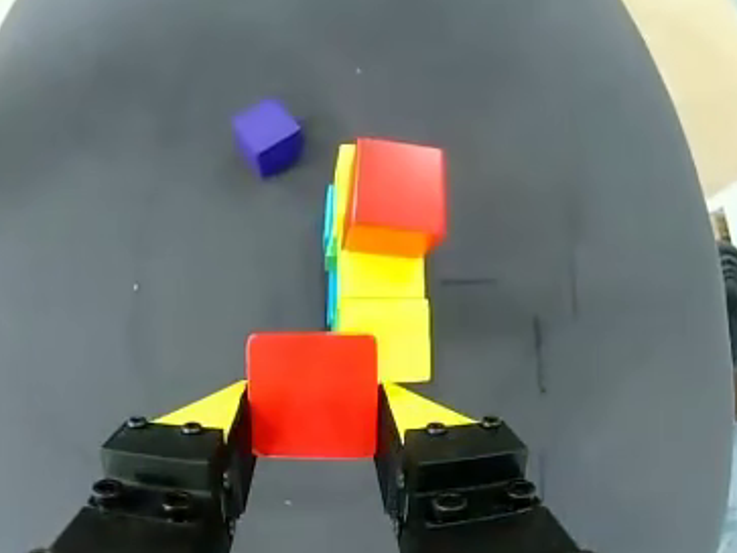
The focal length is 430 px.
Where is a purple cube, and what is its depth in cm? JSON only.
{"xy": [269, 135], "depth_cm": 23.8}
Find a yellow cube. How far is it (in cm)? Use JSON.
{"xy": [368, 275], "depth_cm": 15.2}
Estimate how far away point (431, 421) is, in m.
0.09
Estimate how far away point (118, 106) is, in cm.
27.4
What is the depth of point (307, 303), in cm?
23.6
